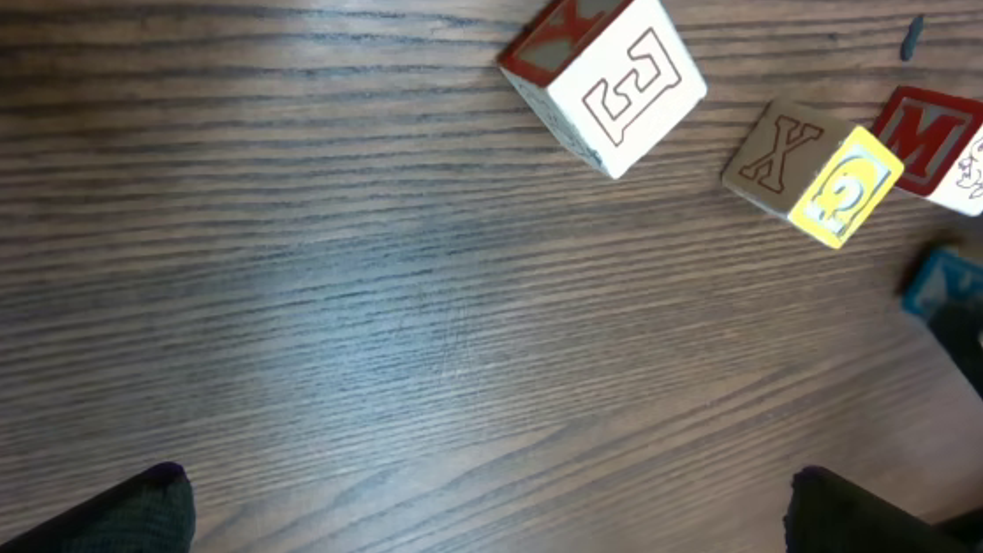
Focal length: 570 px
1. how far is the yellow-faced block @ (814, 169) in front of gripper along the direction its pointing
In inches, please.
roughly 3.3in
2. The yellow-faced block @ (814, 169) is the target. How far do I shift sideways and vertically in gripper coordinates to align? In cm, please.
right 9.2cm / up 3.4cm
